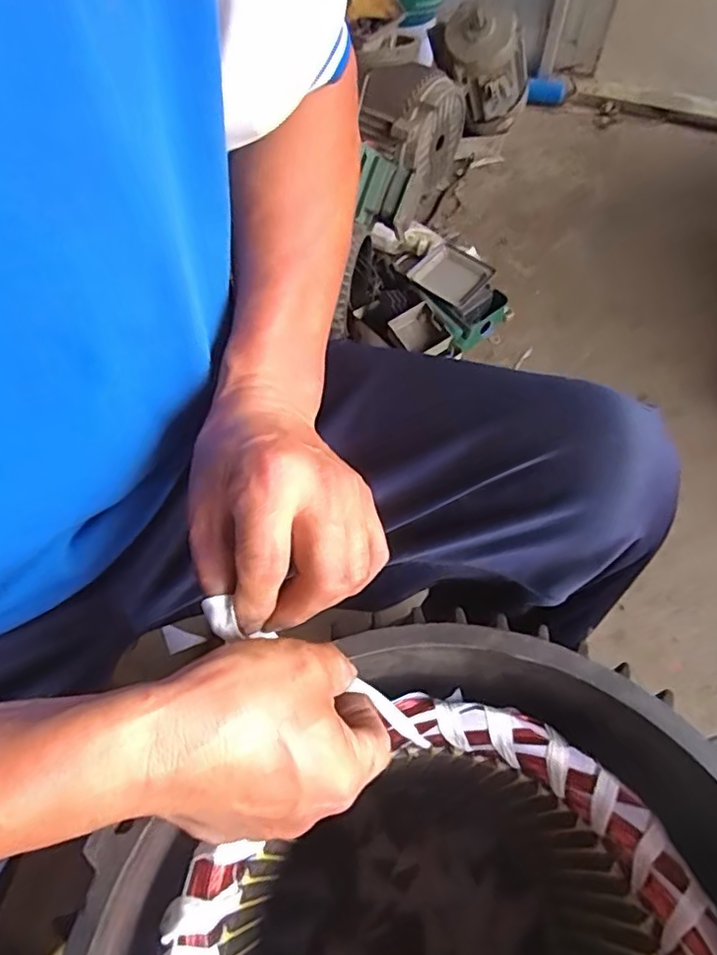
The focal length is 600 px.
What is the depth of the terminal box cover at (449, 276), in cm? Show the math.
Endpoints: (421, 258), (480, 291)
Actual size ≈ 11.1 cm
Size in the image = √((480 − 421)² + (291 − 258)²) = 68 px
Depth = focal length × actual size ÷ size in the image = 600 × 11.1 ÷ 68 = 97.9 cm
